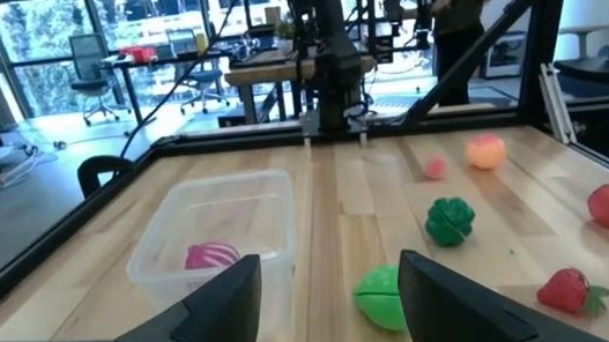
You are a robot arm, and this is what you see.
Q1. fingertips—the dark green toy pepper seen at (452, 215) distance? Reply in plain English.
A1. Straight-line range from the fingertips to the dark green toy pepper seen at (452, 215): 30.1 centimetres.

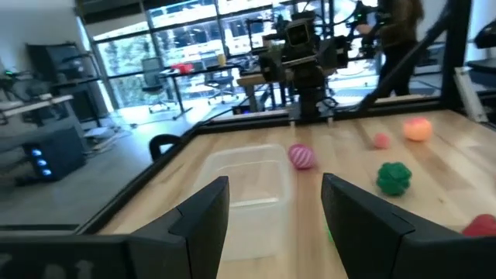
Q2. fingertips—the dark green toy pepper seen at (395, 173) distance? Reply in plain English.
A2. Straight-line range from the fingertips to the dark green toy pepper seen at (395, 173): 32.6 centimetres.

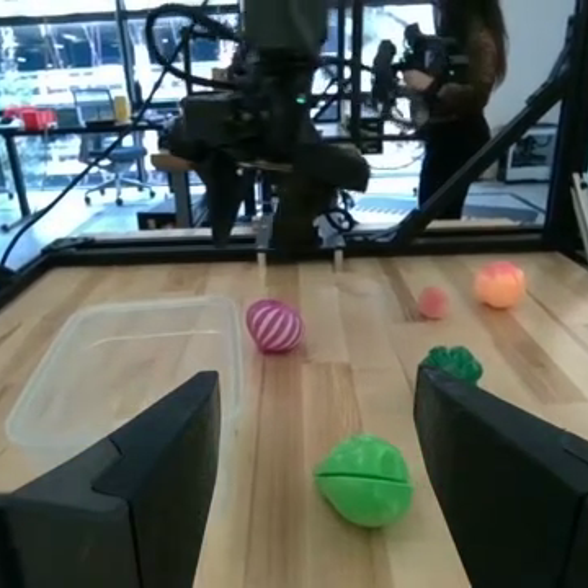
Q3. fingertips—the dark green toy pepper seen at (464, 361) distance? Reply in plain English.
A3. Straight-line range from the fingertips to the dark green toy pepper seen at (464, 361): 31.8 centimetres.

